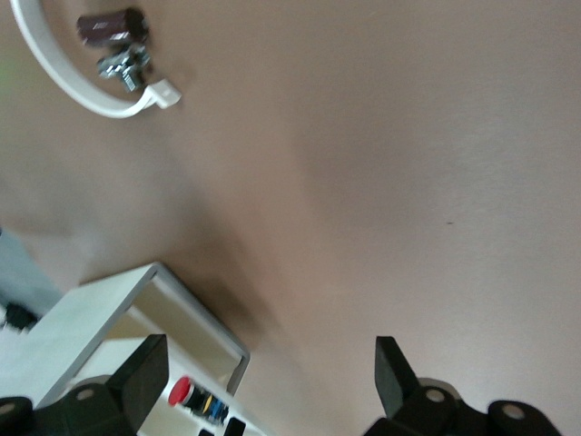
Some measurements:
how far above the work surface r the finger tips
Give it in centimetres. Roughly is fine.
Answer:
roughly 23 cm
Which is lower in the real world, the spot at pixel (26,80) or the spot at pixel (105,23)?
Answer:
the spot at pixel (26,80)
